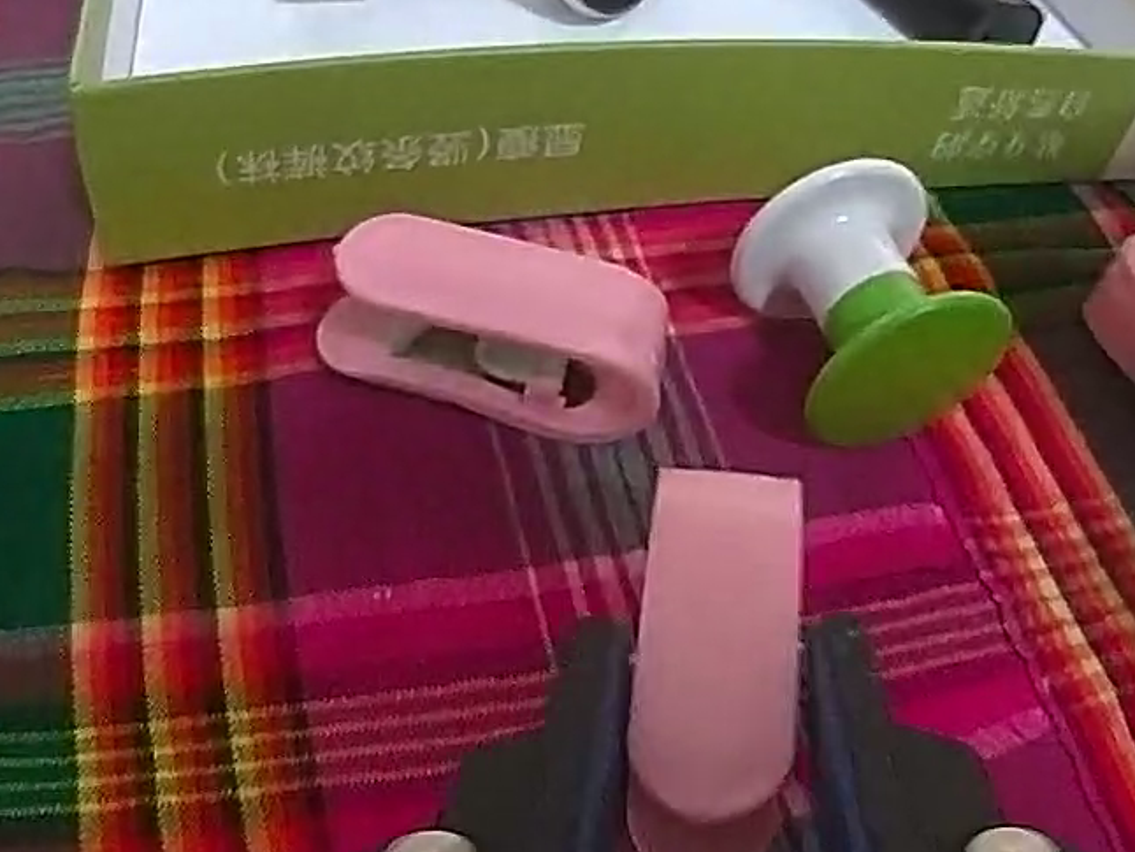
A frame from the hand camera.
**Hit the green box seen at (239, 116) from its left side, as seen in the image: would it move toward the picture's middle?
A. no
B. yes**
B.

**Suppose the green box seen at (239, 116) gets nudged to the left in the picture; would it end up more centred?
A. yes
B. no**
B.

